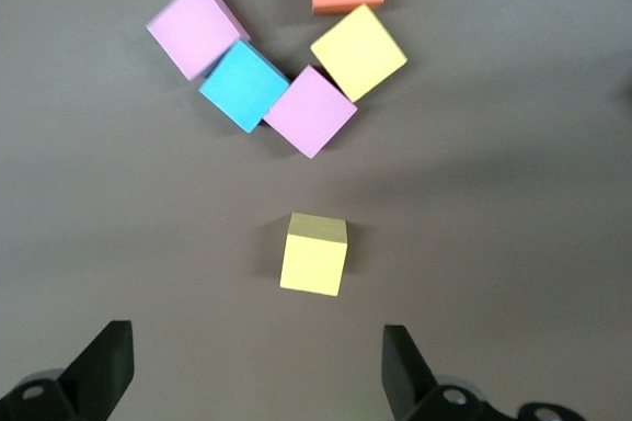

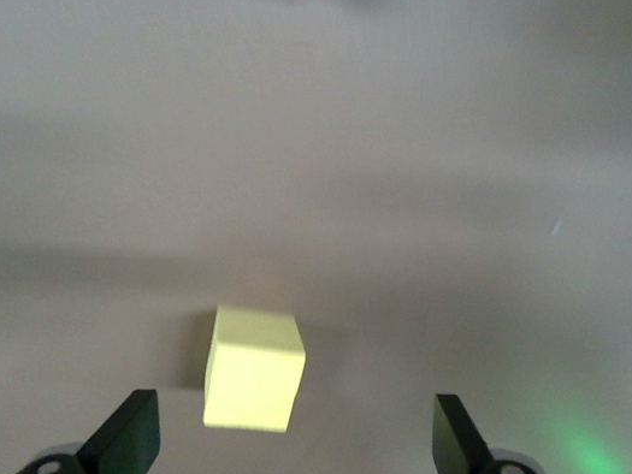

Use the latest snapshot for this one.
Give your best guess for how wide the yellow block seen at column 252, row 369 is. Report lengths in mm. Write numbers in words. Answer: sixty-three millimetres
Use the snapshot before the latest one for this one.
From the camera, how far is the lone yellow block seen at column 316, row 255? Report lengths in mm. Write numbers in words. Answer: four hundred twenty-three millimetres
